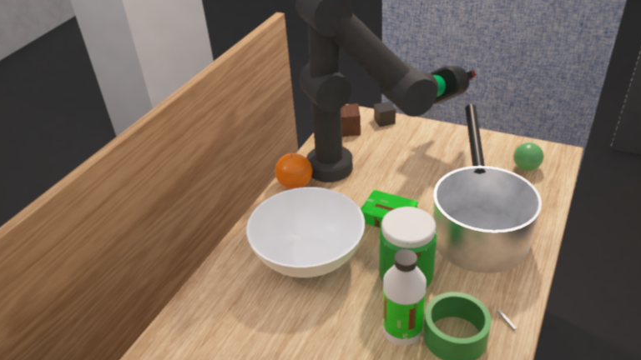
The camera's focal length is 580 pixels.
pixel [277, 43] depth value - 135.9 cm
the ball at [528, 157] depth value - 112.7 cm
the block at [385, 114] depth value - 130.6 cm
